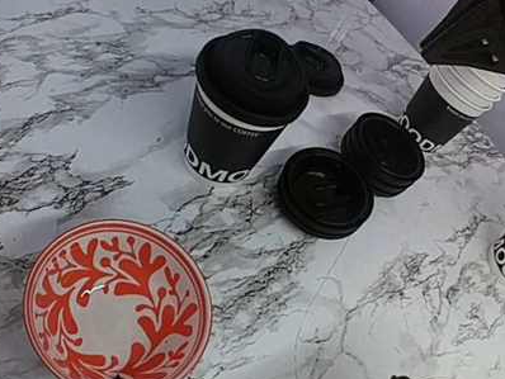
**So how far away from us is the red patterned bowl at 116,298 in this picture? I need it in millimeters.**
281 mm.

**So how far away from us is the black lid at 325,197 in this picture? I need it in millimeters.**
397 mm.

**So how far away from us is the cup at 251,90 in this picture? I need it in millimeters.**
288 mm.

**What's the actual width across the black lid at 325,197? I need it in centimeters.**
It measures about 8.8 cm.

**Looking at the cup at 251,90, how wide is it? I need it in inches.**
I'd put it at 3.2 in.

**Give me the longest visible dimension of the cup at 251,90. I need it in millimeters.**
I'd put the cup at 251,90 at 130 mm.

